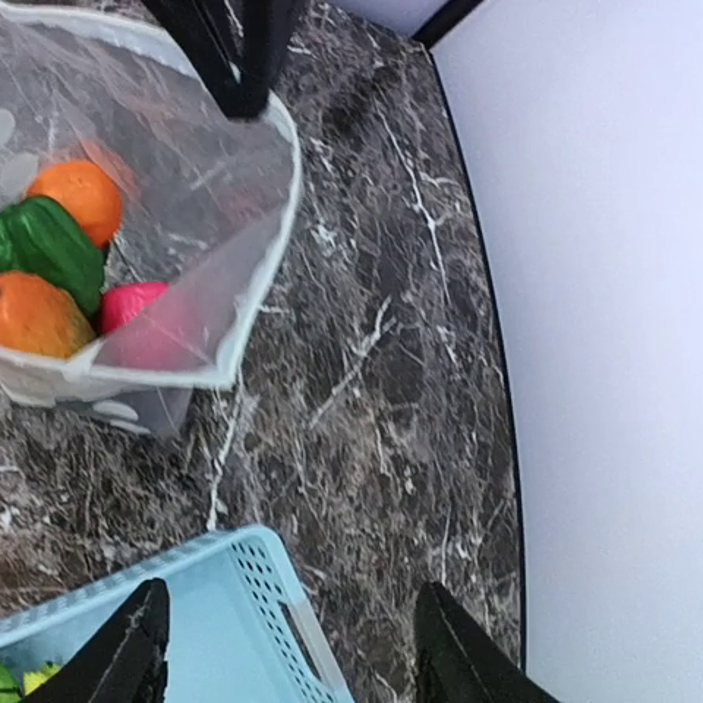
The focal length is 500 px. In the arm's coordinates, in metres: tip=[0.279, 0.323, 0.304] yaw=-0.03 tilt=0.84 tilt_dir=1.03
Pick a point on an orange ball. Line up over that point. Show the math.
Orange ball: pixel (81, 186)
Where the gripper would land: (106, 512)
Error right in the image ≈ -0.048 m
Error up in the image ≈ 0.218 m
Image right, in the arm's axes = (cos(yaw), sin(yaw)) = (cos(-0.03), sin(-0.03)) = (1.000, -0.030)
Image up, in the arm's axes = (-sin(yaw), cos(yaw)) = (0.030, 1.000)
Move = error right * image right + error up * image up = -0.048 * (1.000, -0.030) + 0.218 * (0.030, 1.000) = (-0.041, 0.219) m
Target = tip + move = (0.279, 0.323) + (-0.041, 0.219) = (0.238, 0.542) m
Length of the move = sqrt((-0.041)^2 + 0.219^2) = 0.223 m
Lined up before the move (within 0.02 m)? 0.223 >= 0.02, so no
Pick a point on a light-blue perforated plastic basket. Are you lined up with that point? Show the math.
Light-blue perforated plastic basket: pixel (235, 651)
Where the gripper would land: (106, 512)
Error right in the image ≈ 0.103 m
Error up in the image ≈ -0.116 m
Image right, in the arm's axes = (cos(yaw), sin(yaw)) = (cos(-0.03), sin(-0.03)) = (1.000, -0.030)
Image up, in the arm's axes = (-sin(yaw), cos(yaw)) = (0.030, 1.000)
Move = error right * image right + error up * image up = 0.103 * (1.000, -0.030) + (-0.116) * (0.030, 1.000) = (0.100, -0.119) m
Target = tip + move = (0.279, 0.323) + (0.100, -0.119) = (0.379, 0.204) m
Length of the move = sqrt(0.100^2 + (-0.119)^2) = 0.155 m
Lined up (within 0.02 m)? 0.155 >= 0.02, so no
